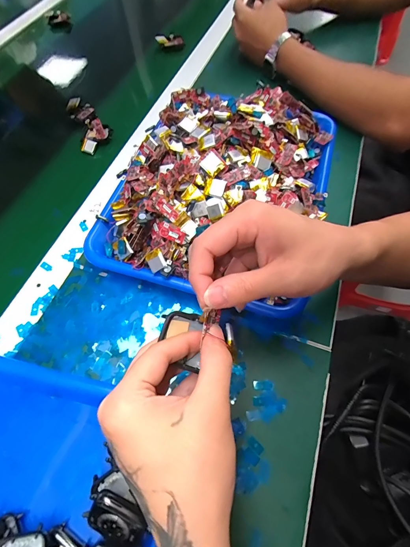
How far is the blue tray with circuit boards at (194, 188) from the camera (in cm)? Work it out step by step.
Opposite edges: (99, 218), (325, 217)
Actual size ≈ 28.1 cm
Size in pixels = sqrt((325 - 99)^2 + (218 - 217)^2) = 226 px
Focal length ≈ 290 px
Depth = focal length * actual size / size in pixels = 290 * 28.1 / 226 = 36.1 cm
